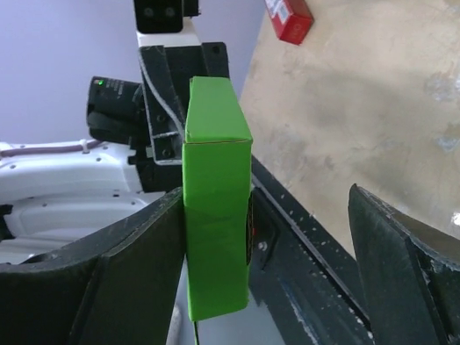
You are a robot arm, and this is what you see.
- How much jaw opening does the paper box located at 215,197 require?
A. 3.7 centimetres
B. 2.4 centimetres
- B.
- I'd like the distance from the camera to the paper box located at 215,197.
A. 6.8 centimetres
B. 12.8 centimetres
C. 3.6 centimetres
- B.
